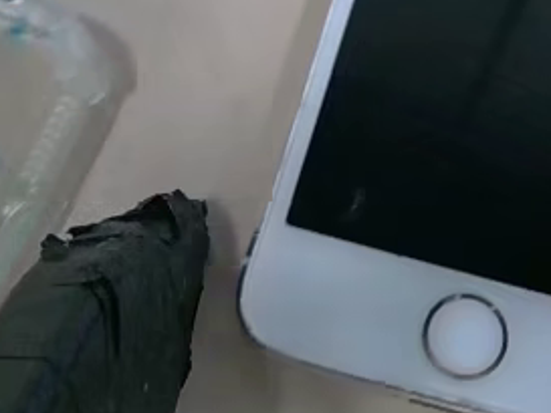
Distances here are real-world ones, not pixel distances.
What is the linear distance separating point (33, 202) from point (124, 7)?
0.095ft

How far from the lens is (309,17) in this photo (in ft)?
0.355

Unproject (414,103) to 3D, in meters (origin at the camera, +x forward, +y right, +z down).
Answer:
(0.097, 0.017, -0.013)

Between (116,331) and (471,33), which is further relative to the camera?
(471,33)

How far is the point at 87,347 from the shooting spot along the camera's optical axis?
0.226 ft

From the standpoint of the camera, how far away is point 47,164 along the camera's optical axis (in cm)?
10.5

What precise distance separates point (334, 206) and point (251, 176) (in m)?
0.014

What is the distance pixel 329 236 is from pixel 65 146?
37mm

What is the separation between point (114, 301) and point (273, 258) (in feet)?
0.082

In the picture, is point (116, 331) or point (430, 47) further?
point (430, 47)

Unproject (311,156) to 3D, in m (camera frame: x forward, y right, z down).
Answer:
(0.097, 0.005, -0.006)

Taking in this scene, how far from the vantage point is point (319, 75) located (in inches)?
3.91

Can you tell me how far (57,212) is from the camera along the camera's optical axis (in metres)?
0.104

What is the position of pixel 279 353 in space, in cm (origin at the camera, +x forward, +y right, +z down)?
(9.4, 0.1, 1.7)

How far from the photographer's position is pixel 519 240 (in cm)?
9.2

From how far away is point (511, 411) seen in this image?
8.9 centimetres

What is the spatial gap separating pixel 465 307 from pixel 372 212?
0.015 metres

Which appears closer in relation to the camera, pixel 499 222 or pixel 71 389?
pixel 71 389

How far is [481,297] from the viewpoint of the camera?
9.1 centimetres

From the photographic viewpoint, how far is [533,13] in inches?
3.86

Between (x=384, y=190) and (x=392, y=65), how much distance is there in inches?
0.64
